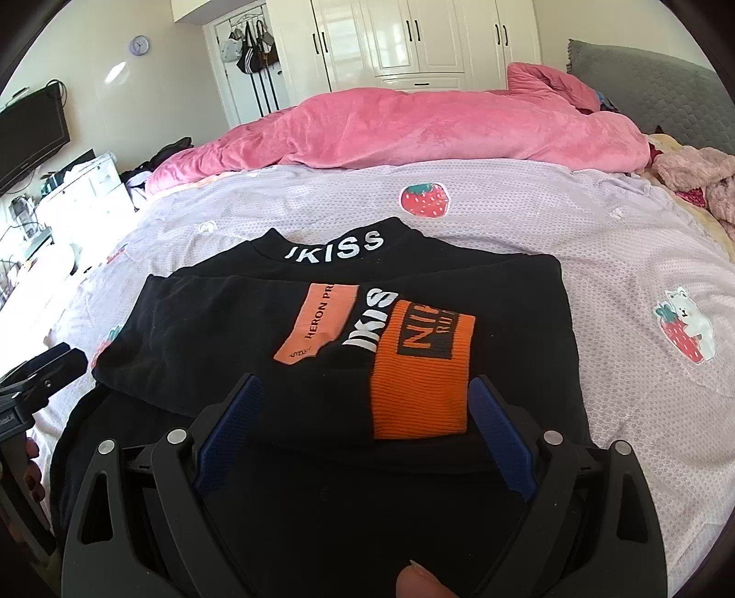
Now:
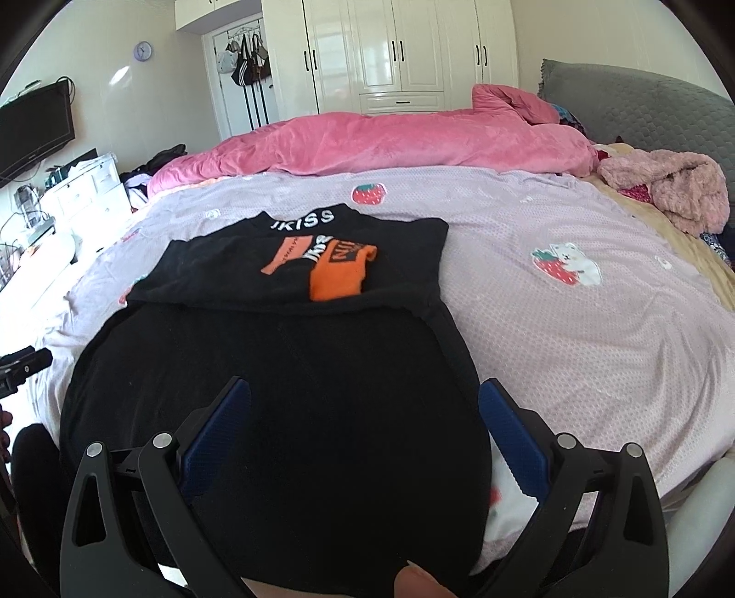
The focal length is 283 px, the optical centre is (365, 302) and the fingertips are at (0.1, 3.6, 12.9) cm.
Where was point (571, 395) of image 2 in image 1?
out of view
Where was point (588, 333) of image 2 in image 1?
[715, 445]
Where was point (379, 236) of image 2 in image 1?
[471, 289]
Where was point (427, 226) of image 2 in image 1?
[540, 273]
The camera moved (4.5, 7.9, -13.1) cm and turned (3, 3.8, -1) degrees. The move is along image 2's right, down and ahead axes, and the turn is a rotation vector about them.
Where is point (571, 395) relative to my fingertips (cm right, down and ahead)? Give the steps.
In image 1: out of view, so can't triangulate
Depth ≈ 14.6 cm
Right of the camera ≈ 14.0 cm
Down from the camera ≈ 6.3 cm
Offset = (right, down, depth) - fingertips = (14.0, 6.3, 14.6) - (0.1, 3.6, 12.9) = (13.9, 2.7, 1.7) cm
Between the fingers? no
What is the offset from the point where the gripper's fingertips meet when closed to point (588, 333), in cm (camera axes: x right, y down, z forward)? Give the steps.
In image 1: (715, 445)
Lens distortion: too large to triangulate
Depth ≈ 18.9 cm
Right of the camera ≈ 19.6 cm
Down from the camera ≈ 2.7 cm
Offset = (right, down, depth) - fingertips = (19.6, 2.7, 18.9) - (0.1, 3.6, 12.9) = (19.5, -0.9, 6.0) cm
Between the fingers? no
